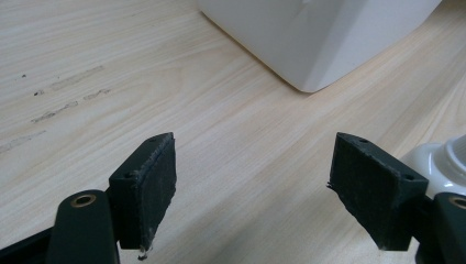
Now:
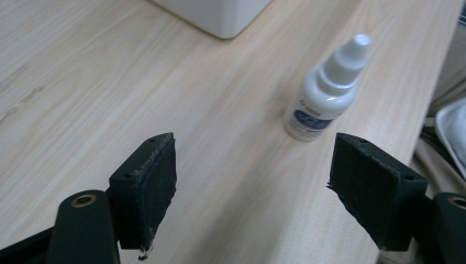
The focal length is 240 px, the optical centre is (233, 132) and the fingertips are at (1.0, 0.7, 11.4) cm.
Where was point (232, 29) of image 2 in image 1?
[316, 84]
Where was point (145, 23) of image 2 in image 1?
[224, 58]
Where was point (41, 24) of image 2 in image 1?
[129, 36]
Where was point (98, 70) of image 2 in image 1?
[167, 89]
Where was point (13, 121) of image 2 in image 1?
[69, 114]
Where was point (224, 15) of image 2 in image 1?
[314, 68]
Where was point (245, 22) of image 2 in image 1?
[329, 81]
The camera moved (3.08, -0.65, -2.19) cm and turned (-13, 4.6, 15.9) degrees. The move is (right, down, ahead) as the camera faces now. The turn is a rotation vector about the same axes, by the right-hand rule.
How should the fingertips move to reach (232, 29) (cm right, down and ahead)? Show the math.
Same point in image 1: (316, 84)
Lens distortion: small
With the camera's turn undone = (316, 84) rotated by (13, -4.6, -15.9) degrees = (276, 6)
Shift in x = 276 - 232 = 44 px
Pixels from centre = 276 - 233 = 43 px
Depth = (focal length × move right - pixels from centre × move ahead) / shift = (240 × 3.08 - 43 × (-2.19)) / 44 = (739.2 - (-94.17)) / 44 = 833.37 / 44 = 18.9 cm
Right of the camera = (x - centre x) × depth / focal length = (232 - 233) × 18.9 / 240 = -0.1 cm
Down from the camera = (y - centre y) × depth / focal length = (29 - 132) × 18.9 / 240 = -8.1 cm
Offset = (right, down, depth) - fingertips = (-0.1, -8.1, 18.9) - (1.0, 0.7, 11.4) = (-1.1, -8.8, 7.5) cm
Is that point where the fingertips would close? no
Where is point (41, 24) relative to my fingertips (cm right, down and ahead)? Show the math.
Same point in image 1: (129, 36)
Lens distortion: small
With the camera's turn undone = (129, 36) rotated by (13, -4.6, -15.9) degrees = (57, 2)
Shift in y = 2 - 24 = -22 px
Pixels from centre = 2 - 132 = -130 px
Depth = (focal length × move down - pixels from centre × move ahead) / shift = (240 × (-0.65) - (-130) × (-2.19)) / (-22) = (-156 - 284.7) / (-22) = -440.7 / (-22) = 20.0 cm
Right of the camera ≈ -16.2 cm
Down from the camera ≈ -9.1 cm
Offset = (right, down, depth) - fingertips = (-16.2, -9.1, 20.0) - (1.0, 0.7, 11.4) = (-17.2, -9.8, 8.6) cm
Is that point where the fingertips would close? no
